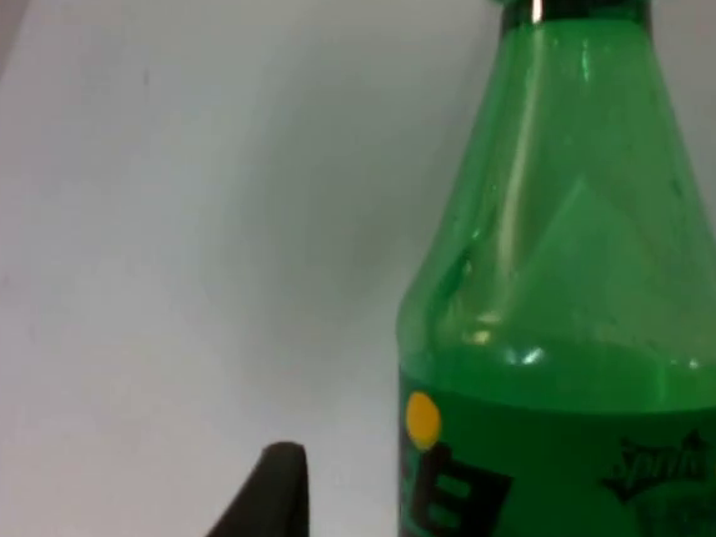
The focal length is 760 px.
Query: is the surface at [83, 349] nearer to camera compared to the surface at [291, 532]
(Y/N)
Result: N
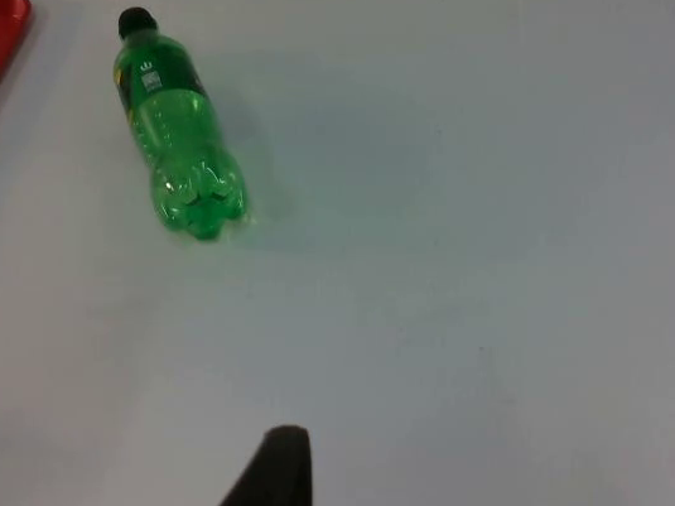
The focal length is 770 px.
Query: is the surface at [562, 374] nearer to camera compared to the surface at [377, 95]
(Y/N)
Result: Y
